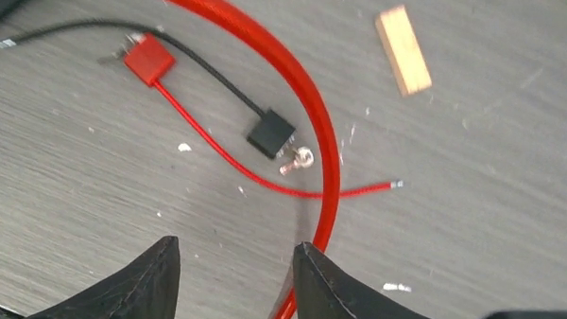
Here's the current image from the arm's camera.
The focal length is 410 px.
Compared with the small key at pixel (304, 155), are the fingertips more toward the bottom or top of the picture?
bottom
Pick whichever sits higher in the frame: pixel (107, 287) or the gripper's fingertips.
the gripper's fingertips
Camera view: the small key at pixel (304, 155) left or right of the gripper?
right
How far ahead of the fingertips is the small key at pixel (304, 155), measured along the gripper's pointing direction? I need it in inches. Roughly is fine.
7 in
